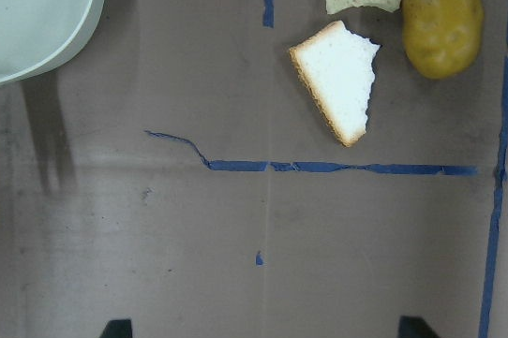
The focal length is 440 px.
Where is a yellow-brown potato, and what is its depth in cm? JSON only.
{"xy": [442, 25], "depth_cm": 37.7}
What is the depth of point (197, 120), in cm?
43.0
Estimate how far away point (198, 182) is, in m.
0.438
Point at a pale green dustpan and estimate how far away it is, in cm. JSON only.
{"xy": [4, 2], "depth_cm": 41.2}
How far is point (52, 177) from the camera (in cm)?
43.6
